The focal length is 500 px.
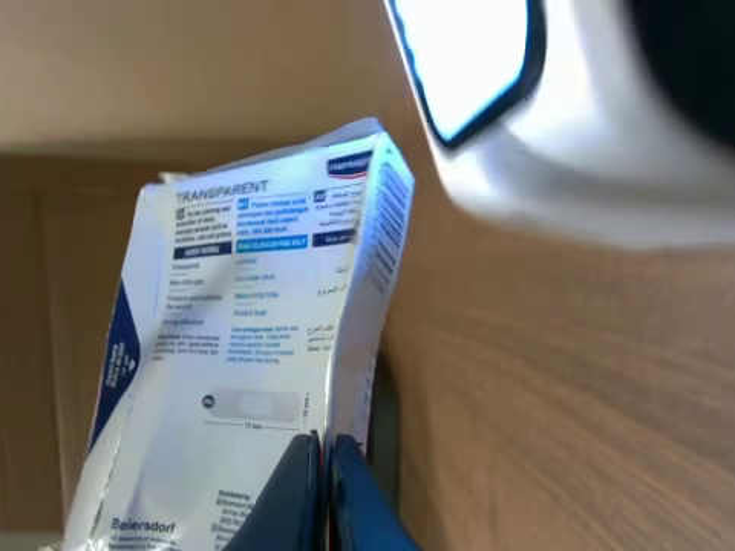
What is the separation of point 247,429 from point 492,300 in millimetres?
202

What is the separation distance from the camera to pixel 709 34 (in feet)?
0.251

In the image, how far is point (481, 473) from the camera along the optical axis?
0.294m

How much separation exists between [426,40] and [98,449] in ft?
0.452

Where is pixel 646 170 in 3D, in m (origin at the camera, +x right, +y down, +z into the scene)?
(0.047, -0.018, 0.088)

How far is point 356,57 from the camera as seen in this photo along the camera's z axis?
477 mm

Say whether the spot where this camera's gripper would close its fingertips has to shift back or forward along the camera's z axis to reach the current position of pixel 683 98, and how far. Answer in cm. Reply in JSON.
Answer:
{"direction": "back", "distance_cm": 1.8}

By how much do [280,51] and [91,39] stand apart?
0.550 feet

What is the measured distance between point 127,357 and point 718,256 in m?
0.152

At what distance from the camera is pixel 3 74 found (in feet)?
1.536

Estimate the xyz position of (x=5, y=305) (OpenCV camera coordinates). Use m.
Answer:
(-0.630, 0.052, 0.807)

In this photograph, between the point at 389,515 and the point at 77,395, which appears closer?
the point at 389,515

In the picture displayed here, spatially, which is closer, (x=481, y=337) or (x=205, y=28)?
(x=481, y=337)

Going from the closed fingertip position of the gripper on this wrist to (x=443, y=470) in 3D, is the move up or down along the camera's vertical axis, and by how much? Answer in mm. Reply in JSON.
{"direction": "down", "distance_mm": 109}

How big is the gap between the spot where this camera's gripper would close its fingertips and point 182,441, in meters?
0.039

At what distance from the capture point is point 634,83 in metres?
0.077

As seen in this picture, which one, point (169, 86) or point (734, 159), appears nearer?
point (734, 159)

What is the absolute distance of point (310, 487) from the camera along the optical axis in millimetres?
71

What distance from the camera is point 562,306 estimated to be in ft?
0.687

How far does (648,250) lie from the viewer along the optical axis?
0.160 metres

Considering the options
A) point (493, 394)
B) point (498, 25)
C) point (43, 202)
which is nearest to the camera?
point (498, 25)

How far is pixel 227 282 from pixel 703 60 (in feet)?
0.318

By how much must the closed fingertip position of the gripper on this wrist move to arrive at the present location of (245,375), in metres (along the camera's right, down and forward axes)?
(-0.019, -0.012, 0.015)

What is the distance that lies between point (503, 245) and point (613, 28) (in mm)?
201

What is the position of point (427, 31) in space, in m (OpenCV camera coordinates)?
(0.016, -0.065, 0.132)

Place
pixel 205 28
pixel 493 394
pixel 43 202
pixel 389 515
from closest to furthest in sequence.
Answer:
pixel 389 515 < pixel 493 394 < pixel 205 28 < pixel 43 202

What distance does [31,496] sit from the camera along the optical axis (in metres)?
0.864
